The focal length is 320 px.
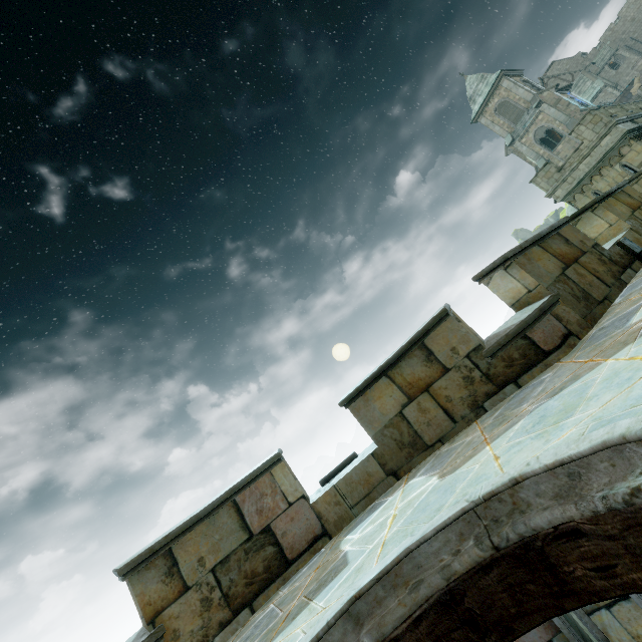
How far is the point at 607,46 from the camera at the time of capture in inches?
2060

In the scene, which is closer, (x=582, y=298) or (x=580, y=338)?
(x=580, y=338)

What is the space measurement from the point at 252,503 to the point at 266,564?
2.55 feet

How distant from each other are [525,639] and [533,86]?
51805 millimetres

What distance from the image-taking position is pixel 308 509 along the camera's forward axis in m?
4.78

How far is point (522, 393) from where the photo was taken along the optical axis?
390 cm

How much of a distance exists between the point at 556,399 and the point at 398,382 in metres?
2.35

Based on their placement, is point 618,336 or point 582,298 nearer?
point 618,336

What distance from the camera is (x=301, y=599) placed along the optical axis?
3.17 metres

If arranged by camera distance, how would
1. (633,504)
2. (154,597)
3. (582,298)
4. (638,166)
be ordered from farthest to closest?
(638,166)
(582,298)
(154,597)
(633,504)

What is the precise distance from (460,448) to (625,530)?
2240 mm

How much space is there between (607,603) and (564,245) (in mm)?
4873

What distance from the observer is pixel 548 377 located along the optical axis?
12.0 feet

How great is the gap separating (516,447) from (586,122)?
21.4m

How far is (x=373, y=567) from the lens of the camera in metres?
2.51

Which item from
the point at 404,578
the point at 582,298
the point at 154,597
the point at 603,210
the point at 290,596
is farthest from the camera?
the point at 603,210

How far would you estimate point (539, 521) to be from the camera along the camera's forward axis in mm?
1780

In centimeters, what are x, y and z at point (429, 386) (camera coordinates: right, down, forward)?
(162, 98, 479)

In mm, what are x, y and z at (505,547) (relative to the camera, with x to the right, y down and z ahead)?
(1084, 1332, 1891)

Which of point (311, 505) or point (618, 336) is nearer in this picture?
point (618, 336)

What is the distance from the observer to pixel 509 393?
428 centimetres

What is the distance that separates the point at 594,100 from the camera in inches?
2050

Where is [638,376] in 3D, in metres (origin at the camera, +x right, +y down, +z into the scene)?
(2.02, 0.36, 2.05)
